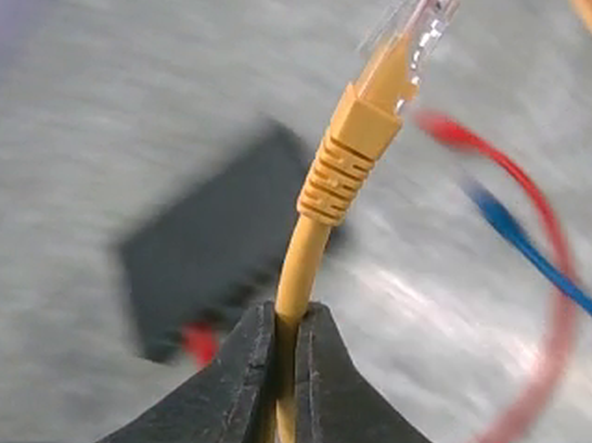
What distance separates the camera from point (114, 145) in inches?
25.02

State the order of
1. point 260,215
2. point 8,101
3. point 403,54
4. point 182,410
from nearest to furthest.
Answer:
point 182,410, point 403,54, point 260,215, point 8,101

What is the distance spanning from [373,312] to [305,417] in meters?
0.348

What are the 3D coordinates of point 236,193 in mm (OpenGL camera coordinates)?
(-40, 19, -497)

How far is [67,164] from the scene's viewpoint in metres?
0.660

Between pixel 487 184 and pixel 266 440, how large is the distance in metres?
0.347

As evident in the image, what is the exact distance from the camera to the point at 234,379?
10.0 centimetres

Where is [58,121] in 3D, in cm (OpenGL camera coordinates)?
(-22.5, 9.5, -69.7)

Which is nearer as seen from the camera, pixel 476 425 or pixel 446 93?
pixel 476 425

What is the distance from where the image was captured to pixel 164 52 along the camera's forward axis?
0.650 meters

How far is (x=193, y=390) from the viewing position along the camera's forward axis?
98 millimetres

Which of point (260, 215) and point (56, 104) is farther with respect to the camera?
point (56, 104)

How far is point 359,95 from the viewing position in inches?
4.46

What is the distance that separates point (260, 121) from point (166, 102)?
0.111 metres

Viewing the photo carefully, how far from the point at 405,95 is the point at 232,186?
392 millimetres

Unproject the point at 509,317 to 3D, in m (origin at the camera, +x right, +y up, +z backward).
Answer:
(0.114, -0.052, -0.387)

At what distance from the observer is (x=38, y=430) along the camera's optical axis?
545 millimetres

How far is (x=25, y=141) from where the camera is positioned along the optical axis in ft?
2.349

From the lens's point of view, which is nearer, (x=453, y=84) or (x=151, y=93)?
(x=453, y=84)

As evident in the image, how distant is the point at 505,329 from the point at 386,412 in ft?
1.036

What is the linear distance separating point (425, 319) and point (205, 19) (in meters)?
0.357

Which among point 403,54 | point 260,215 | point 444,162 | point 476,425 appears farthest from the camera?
point 260,215

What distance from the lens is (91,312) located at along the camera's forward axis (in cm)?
56.5
